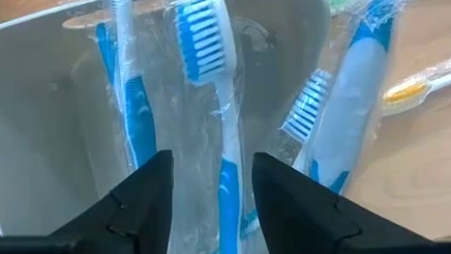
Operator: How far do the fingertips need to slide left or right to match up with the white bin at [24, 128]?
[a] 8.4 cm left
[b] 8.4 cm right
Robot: a
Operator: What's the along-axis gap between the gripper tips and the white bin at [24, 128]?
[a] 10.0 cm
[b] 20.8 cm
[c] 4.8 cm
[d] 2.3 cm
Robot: c
